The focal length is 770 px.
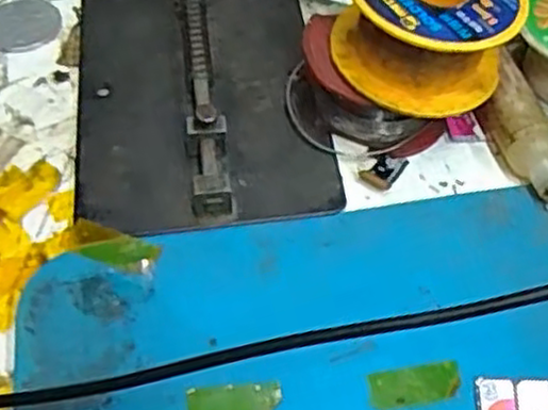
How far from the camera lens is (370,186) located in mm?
242

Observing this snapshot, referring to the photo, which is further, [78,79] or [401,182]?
[78,79]

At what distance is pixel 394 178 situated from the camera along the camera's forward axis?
0.802 ft

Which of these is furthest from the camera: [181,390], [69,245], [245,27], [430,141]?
[245,27]

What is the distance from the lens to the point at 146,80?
10.50 inches

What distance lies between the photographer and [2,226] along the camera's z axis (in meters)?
0.234

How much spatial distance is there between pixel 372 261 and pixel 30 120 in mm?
120

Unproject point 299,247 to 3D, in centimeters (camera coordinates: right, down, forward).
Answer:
(0.8, 1.2, 22.8)

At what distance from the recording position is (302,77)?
0.261 m

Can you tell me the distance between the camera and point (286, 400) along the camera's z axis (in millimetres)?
200

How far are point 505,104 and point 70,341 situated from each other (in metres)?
0.145

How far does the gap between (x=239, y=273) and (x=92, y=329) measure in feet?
0.137

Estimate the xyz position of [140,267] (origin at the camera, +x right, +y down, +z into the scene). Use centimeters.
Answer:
(-3.7, 1.7, 22.1)

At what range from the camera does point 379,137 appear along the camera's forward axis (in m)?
0.249

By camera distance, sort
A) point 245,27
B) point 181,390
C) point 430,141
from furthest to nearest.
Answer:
point 245,27, point 430,141, point 181,390

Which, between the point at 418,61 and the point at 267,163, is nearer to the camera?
the point at 418,61

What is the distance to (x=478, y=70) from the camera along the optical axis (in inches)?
9.03

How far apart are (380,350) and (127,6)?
0.164 m

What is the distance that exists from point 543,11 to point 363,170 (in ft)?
0.271

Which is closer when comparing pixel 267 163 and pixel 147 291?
pixel 147 291

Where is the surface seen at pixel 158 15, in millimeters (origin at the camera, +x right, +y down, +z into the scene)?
(-43, -71, 291)

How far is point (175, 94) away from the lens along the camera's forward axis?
261mm
